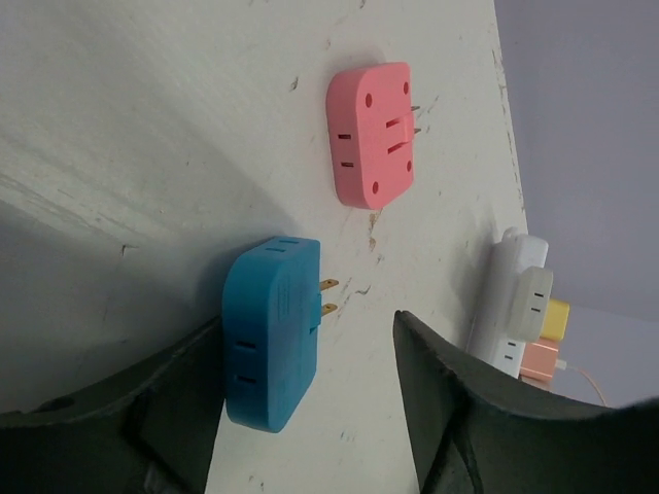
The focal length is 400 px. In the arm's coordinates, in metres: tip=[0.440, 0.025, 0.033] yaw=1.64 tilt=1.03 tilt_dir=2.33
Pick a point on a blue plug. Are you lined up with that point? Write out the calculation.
Blue plug: at (273, 308)
Going straight down, the gripper lands at: (304, 313)
Offset right in the picture ≈ -0.023 m
Offset up in the picture ≈ 0.013 m
Picture right, in the arm's axes = (cos(yaw), sin(yaw)) = (cos(1.64), sin(1.64)) = (-0.069, 0.998)
Picture up, in the arm's axes = (-sin(yaw), cos(yaw)) = (-0.998, -0.069)
Move = offset right · picture right + offset up · picture up = -0.023 · (-0.069, 0.998) + 0.013 · (-0.998, -0.069) = (-0.011, -0.024) m
Target = tip + move = (0.440, 0.025) + (-0.011, -0.024) = (0.429, 0.001) m
Distance to move = √((-0.011)² + (-0.024)²) = 0.026 m
Lined up (within 0.02 m)? 0.026 ≥ 0.02, so no
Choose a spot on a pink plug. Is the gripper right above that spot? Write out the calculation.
Pink plug: at (372, 129)
Going straight down, the gripper lands at: (304, 313)
Offset right in the picture ≈ 0.055 m
Offset up in the picture ≈ 0.068 m
Picture right, in the arm's axes = (cos(yaw), sin(yaw)) = (cos(1.64), sin(1.64)) = (-0.069, 0.998)
Picture up, in the arm's axes = (-sin(yaw), cos(yaw)) = (-0.998, -0.069)
Move = offset right · picture right + offset up · picture up = 0.055 · (-0.069, 0.998) + 0.068 · (-0.998, -0.069) = (-0.072, 0.050) m
Target = tip + move = (0.440, 0.025) + (-0.072, 0.050) = (0.368, 0.075) m
Distance to move = √((-0.072)² + 0.050²) = 0.088 m
Lined up (within 0.02 m)? 0.088 ≥ 0.02, so no
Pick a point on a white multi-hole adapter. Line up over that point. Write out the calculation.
White multi-hole adapter: at (509, 321)
Going straight down, the gripper lands at: (304, 313)
Offset right in the picture ≈ 0.238 m
Offset up in the picture ≈ -0.085 m
Picture right, in the arm's axes = (cos(yaw), sin(yaw)) = (cos(1.64), sin(1.64)) = (-0.069, 0.998)
Picture up, in the arm's axes = (-sin(yaw), cos(yaw)) = (-0.998, -0.069)
Move = offset right · picture right + offset up · picture up = 0.238 · (-0.069, 0.998) + (-0.085) · (-0.998, -0.069) = (0.068, 0.243) m
Target = tip + move = (0.440, 0.025) + (0.068, 0.243) = (0.508, 0.268) m
Distance to move = √(0.068² + 0.243²) = 0.252 m
Already lined up (within 0.02 m)? 0.252 ≥ 0.02, so no
